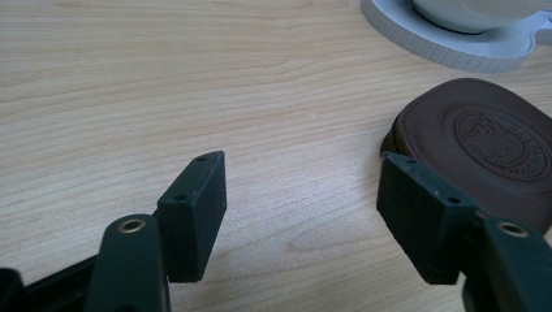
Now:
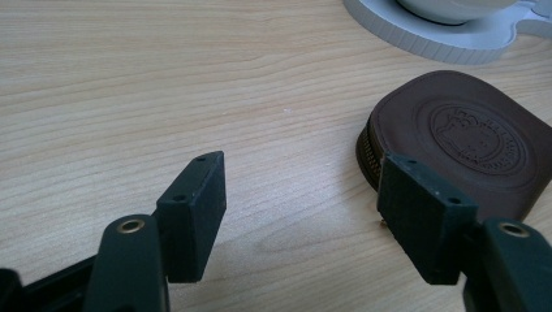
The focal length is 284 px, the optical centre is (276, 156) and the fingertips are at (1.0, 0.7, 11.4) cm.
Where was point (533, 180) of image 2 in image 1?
out of view
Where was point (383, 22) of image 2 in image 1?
[402, 30]
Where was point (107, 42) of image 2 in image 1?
[139, 46]
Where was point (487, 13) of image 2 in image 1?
[506, 23]
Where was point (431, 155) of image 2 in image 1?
[458, 160]
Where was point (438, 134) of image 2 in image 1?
[463, 140]
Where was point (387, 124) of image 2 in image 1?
[414, 129]
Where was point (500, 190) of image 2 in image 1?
[528, 196]
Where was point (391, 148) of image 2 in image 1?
[418, 153]
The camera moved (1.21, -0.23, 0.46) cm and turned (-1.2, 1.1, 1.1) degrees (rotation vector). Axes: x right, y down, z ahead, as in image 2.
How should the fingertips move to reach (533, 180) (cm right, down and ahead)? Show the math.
In image 1: out of view, so can't triangulate
Depth by eye ≈ 13.4 cm
Right of the camera ≈ 12.3 cm
Down from the camera ≈ 1.1 cm
From the fingertips = (right, down, depth) − fingertips = (12.3, 1.1, 13.4) − (1.0, 0.7, 11.4) = (11.3, 0.4, 2.0) cm
Would closing now pinch that exact spot? no
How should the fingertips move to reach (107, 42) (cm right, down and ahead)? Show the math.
In image 1: (139, 46)
Lens distortion: small
Without the rotation = (139, 46) rotated by (1.2, -1.1, -1.1) degrees = (129, 41)
Shift in x = 129 − 107 = 22 px
Pixels from centre = 129 − 276 = -147 px
Depth = (focal length × move right − pixels from centre × move ahead) / shift = (284 × 1.21 − (-147) × 0.46) / 22 = (343.64 − (-67.62)) / 22 = 411.26 / 22 = 18.7 cm
Right of the camera ≈ -11.3 cm
Down from the camera ≈ -7.6 cm
From the fingertips = (right, down, depth) − fingertips = (-11.3, -7.6, 18.7) − (1.0, 0.7, 11.4) = (-12.3, -8.3, 7.3) cm
Would closing now pinch that exact spot? no
